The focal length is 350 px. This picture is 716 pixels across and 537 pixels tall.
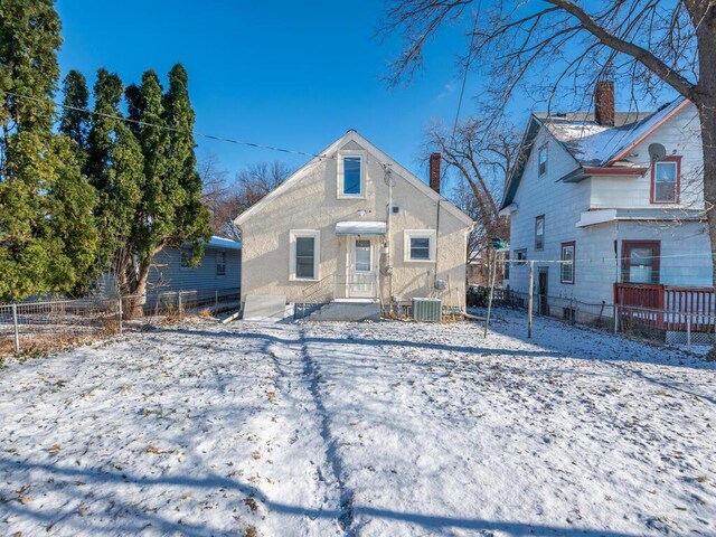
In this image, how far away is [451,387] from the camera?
521 centimetres

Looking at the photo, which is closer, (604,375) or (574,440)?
(574,440)

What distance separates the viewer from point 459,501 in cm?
268

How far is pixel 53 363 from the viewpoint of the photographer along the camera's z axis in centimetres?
635

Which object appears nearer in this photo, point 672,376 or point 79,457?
point 79,457

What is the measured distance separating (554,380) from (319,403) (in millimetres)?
3848

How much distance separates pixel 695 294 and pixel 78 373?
555 inches

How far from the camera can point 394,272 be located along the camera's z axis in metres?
12.1

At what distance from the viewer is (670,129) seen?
456 inches

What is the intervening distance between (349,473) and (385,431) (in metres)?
0.83

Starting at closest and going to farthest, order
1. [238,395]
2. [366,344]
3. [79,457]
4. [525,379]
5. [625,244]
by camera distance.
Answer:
[79,457], [238,395], [525,379], [366,344], [625,244]

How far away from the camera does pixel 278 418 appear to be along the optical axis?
411cm

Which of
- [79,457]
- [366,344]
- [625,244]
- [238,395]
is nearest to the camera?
[79,457]

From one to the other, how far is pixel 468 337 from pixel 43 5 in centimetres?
1279

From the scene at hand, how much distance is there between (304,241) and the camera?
1227cm

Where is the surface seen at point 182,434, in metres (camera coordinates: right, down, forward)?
(-1.86, 1.77, 3.68)

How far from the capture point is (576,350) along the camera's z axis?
26.3 ft

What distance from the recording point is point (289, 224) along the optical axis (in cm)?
1219

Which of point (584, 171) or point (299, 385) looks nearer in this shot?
point (299, 385)

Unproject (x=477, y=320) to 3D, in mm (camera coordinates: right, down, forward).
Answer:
(4151, 1812, 12055)

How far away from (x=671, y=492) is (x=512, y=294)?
15134 millimetres

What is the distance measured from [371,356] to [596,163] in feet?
35.2

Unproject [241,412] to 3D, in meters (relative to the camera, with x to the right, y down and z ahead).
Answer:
(-1.43, 1.75, 4.22)
